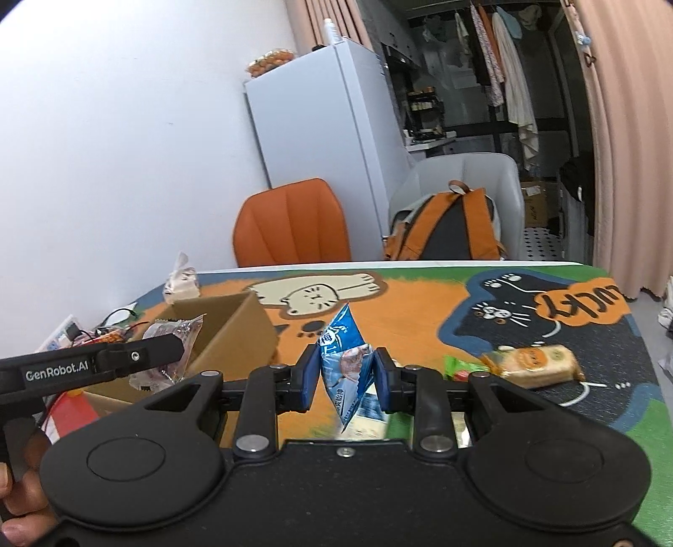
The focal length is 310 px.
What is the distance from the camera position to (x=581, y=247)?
1398 millimetres

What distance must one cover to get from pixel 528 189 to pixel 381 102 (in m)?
1.83

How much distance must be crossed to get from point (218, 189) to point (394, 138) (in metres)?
0.82

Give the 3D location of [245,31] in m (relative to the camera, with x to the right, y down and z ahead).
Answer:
(-0.503, -1.258, 1.189)

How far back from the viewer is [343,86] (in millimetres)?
1055

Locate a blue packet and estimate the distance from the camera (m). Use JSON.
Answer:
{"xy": [343, 358], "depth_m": 0.129}

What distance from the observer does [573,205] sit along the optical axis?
134.9 cm

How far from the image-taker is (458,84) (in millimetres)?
2706

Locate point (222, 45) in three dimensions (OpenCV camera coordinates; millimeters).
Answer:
(-563, -1073, 1083)

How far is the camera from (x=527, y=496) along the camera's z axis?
0.118 feet

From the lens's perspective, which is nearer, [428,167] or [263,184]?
[428,167]

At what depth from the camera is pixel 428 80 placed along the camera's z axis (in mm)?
2788

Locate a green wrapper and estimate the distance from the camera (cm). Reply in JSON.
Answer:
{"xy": [460, 366], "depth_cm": 27.6}

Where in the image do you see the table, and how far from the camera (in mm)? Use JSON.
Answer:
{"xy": [420, 320], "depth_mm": 419}

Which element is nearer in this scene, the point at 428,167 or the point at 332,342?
the point at 332,342

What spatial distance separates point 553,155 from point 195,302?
3320 millimetres

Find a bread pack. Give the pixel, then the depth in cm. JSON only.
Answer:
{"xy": [536, 364], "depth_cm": 24.6}

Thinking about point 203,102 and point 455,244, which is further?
point 203,102

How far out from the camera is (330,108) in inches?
43.98

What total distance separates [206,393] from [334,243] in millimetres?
1141

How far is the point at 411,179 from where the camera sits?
1.02 m
